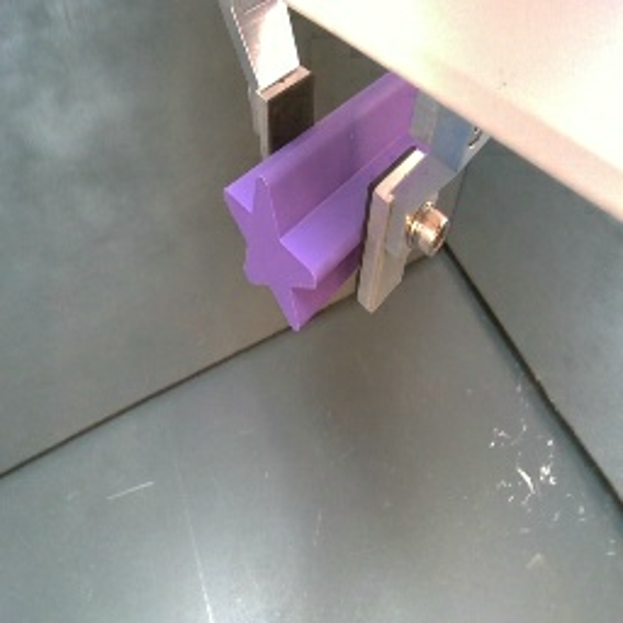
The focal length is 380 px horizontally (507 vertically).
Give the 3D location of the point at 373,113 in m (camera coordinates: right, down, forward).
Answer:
(0.025, -0.055, 0.139)

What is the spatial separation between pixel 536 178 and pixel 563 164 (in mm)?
263

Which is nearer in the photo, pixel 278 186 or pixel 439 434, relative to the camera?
pixel 278 186

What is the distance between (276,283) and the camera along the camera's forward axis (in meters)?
0.136

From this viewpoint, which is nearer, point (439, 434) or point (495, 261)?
point (439, 434)

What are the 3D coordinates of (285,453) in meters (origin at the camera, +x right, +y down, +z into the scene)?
(-0.012, 0.071, 0.260)

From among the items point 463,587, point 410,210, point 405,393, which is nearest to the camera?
point 410,210

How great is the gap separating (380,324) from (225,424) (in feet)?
0.433

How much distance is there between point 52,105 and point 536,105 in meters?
0.256

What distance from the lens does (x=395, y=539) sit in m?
0.236

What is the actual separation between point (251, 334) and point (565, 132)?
0.798 feet

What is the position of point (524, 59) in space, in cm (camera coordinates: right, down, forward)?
(3.7, -3.2, 6.3)

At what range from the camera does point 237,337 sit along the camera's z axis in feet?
0.930

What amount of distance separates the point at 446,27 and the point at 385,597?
22.6 centimetres

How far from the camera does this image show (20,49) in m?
0.215

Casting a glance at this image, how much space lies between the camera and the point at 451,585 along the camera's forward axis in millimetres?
225

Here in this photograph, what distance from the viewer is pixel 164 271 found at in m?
0.259

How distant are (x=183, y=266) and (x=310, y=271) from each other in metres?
0.169

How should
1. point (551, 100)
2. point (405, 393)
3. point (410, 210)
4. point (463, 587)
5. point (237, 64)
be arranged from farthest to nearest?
1. point (405, 393)
2. point (237, 64)
3. point (463, 587)
4. point (410, 210)
5. point (551, 100)

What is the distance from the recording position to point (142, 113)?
0.238m

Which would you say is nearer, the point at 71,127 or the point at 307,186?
the point at 307,186

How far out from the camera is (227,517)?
243 mm

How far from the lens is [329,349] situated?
0.294m
